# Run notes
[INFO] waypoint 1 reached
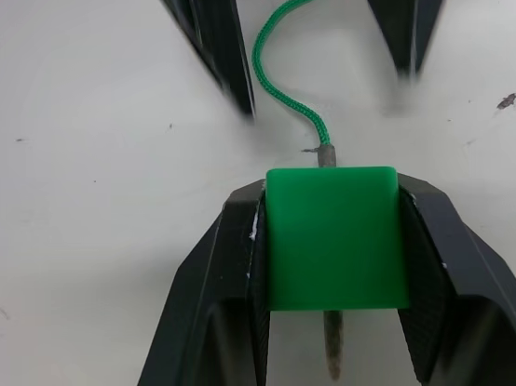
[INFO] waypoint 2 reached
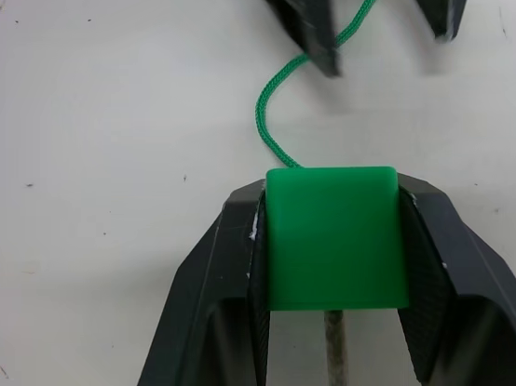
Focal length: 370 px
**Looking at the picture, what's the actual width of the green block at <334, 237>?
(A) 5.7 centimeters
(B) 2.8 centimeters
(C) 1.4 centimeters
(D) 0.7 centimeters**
(B)

